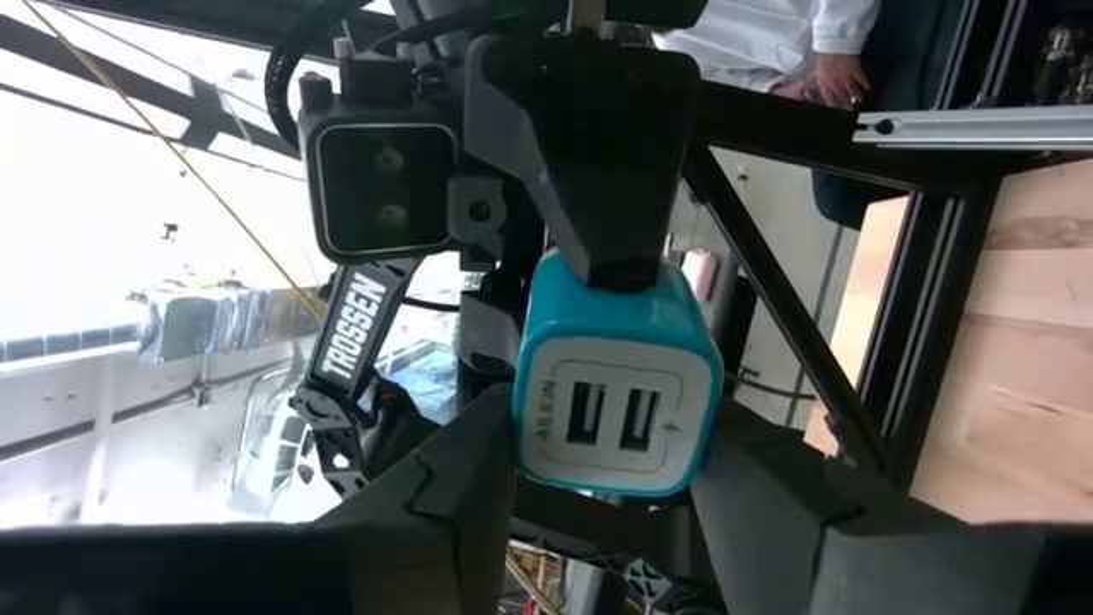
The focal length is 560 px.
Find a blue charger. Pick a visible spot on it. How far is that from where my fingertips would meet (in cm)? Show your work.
Where the fingertips would meet: pixel (602, 409), depth: about 11.0 cm
Blue charger: pixel (620, 368), depth: about 8.5 cm
Forward = object depth - fingertip depth = 8.5 - 11.0 = -2.5 cm
Right of the fingertips: about 0.1 cm
Down from the fingertips: about -1.1 cm
Total distance = sqrt(forward^2 + right^2 + down^2) = sqrt((-2.5)^2 + 0.1^2 + (-1.1)^2) = 2.7 cm
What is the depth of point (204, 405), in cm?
244.2
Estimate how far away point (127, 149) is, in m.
1.67
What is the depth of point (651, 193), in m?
0.11
